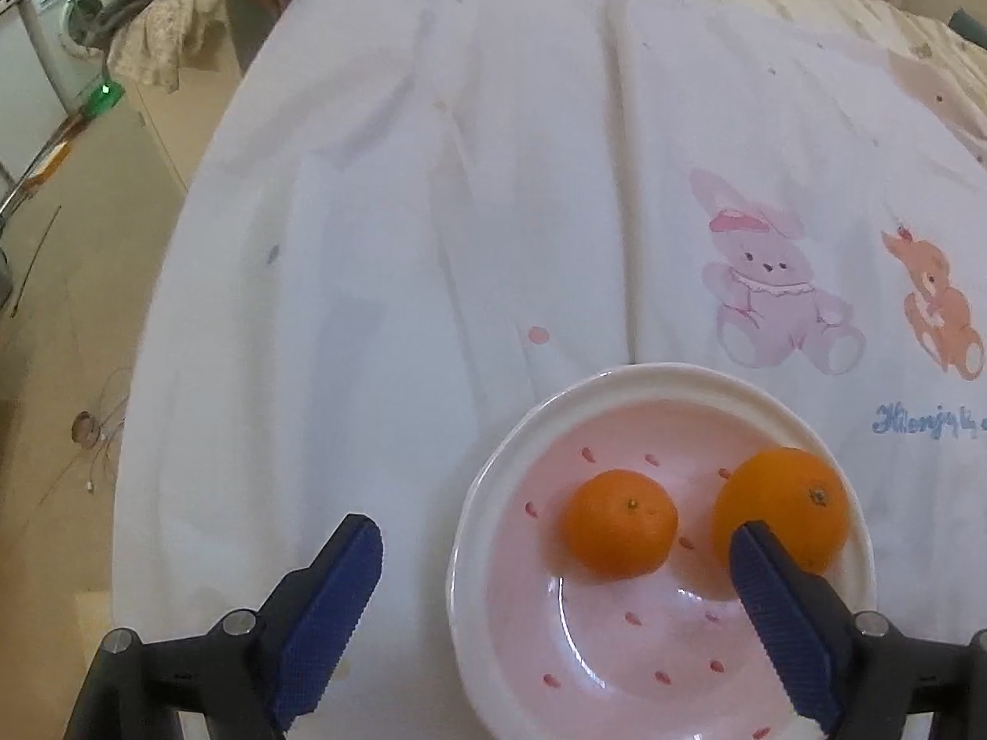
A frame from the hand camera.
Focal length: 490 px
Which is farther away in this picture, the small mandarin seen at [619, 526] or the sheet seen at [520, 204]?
The sheet
